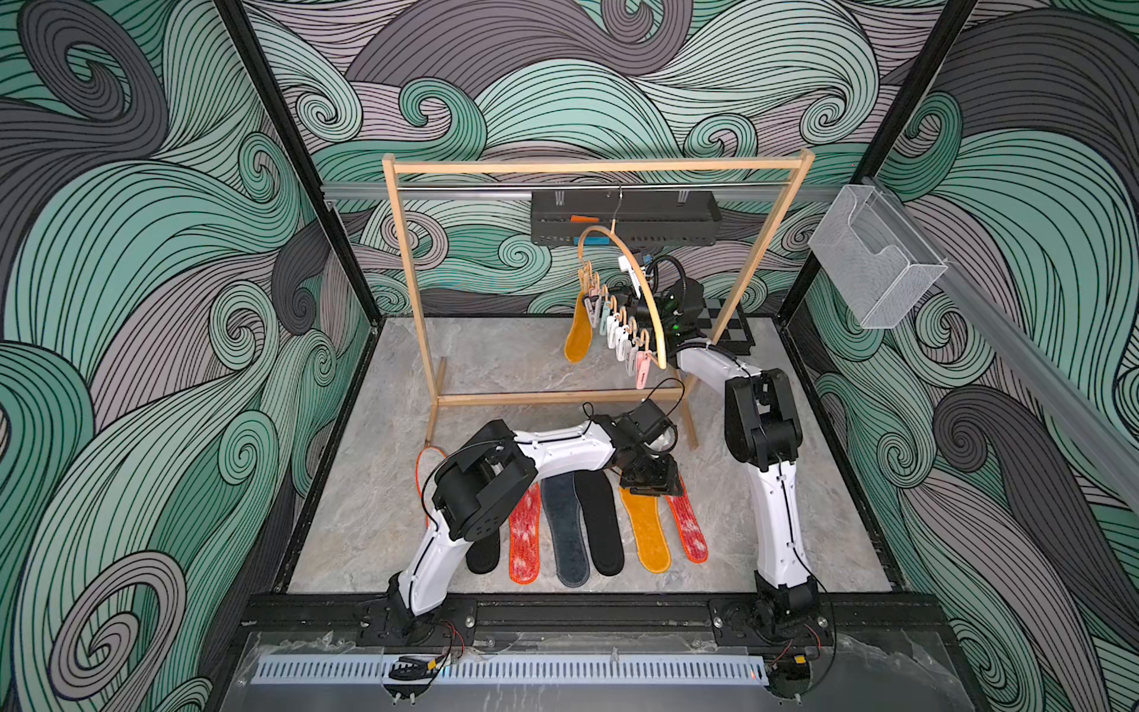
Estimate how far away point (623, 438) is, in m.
0.687
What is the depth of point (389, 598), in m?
0.660
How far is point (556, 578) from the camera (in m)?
0.798
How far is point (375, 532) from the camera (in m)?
0.853
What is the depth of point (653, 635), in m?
0.741
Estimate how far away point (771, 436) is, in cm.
62.7
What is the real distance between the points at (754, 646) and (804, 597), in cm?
15.4
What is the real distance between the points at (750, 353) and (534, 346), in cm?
57.8
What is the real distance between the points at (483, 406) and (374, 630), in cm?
47.9
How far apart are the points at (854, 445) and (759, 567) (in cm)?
49.0
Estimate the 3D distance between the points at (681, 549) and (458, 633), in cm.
42.5
